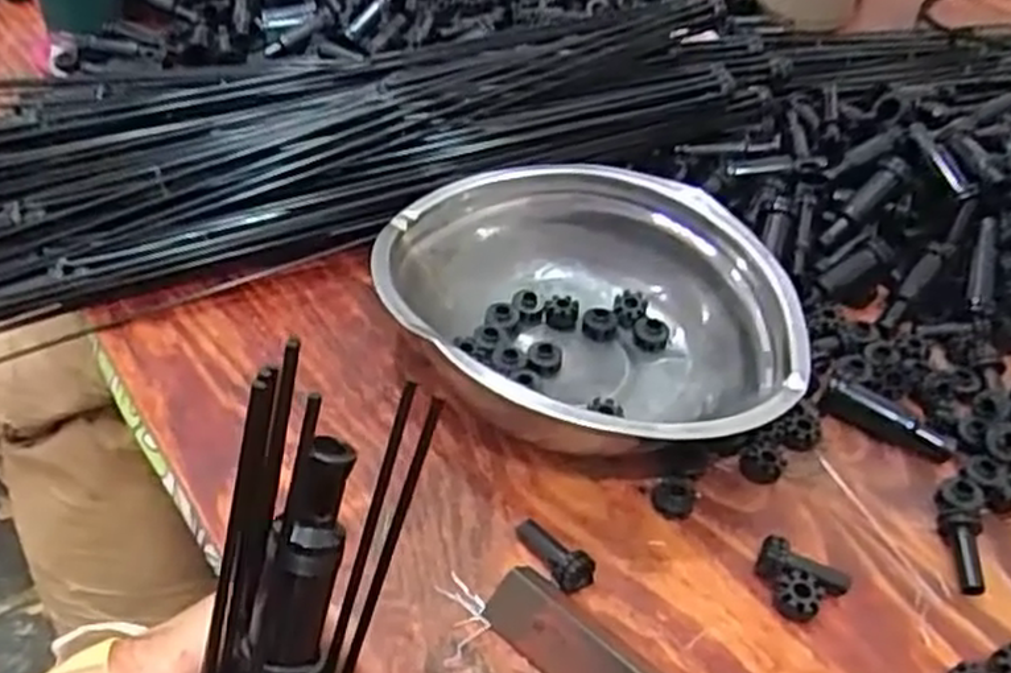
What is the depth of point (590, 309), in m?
0.452
